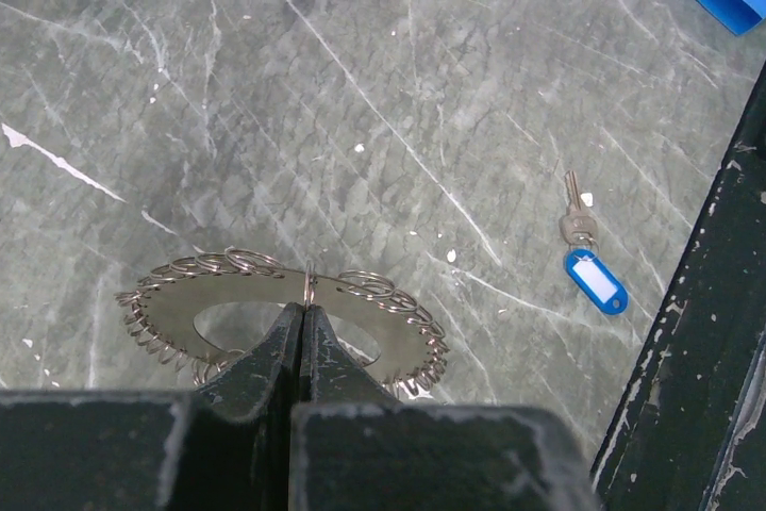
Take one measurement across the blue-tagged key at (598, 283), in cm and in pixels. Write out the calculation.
True size ≈ 4.9 cm
Edge pixels: (571, 252), (623, 311)
Size in the image = √((623 − 571)² + (311 − 252)²) = 79 px
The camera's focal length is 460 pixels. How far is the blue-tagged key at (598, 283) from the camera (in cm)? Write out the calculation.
Distance from the camera = focal length × true size / size in the image = 460 × 4.9 / 79 = 28.5 cm
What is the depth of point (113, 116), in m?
0.308
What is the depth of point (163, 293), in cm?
18.4
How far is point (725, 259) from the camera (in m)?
0.306
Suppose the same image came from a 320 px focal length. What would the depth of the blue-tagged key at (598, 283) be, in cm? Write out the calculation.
Distance from the camera = focal length × true size / size in the image = 320 × 4.9 / 79 = 19.8 cm
